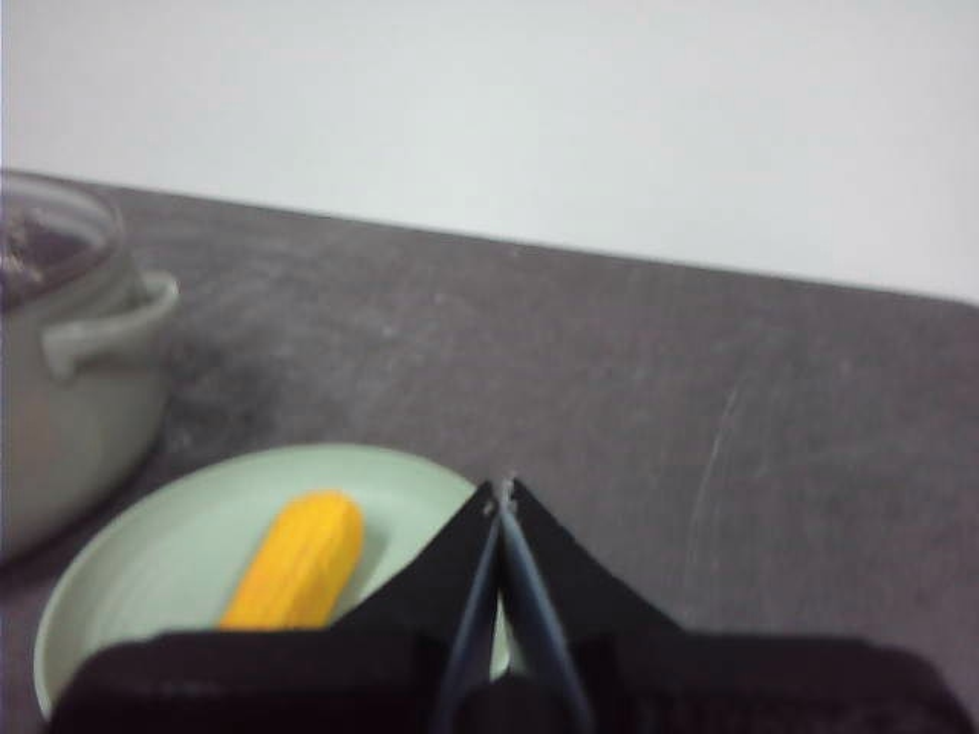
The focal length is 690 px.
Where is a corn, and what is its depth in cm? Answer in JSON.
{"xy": [300, 558], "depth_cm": 29.9}
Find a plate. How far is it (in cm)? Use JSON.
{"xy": [169, 549], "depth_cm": 33.8}
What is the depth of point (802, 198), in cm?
71.8
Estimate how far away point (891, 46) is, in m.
0.64
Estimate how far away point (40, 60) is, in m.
0.85
